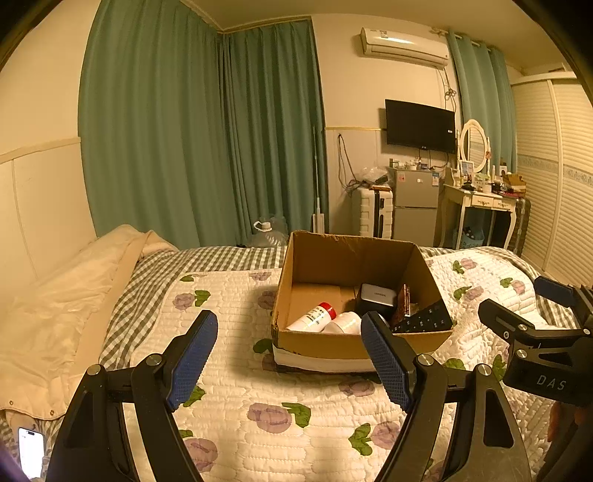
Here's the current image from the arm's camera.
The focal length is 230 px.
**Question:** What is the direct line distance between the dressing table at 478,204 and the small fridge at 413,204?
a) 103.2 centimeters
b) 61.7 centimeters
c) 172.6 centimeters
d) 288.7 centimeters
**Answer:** b

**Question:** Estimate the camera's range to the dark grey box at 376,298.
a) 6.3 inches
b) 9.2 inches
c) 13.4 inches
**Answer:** c

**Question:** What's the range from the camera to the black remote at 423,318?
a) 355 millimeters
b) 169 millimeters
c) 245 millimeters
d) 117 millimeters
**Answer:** c

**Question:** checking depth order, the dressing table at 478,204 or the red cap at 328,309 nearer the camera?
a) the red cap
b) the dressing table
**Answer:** a

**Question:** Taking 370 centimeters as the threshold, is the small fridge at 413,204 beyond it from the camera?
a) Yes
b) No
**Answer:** b

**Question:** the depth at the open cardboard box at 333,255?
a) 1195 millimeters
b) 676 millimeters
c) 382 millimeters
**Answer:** c

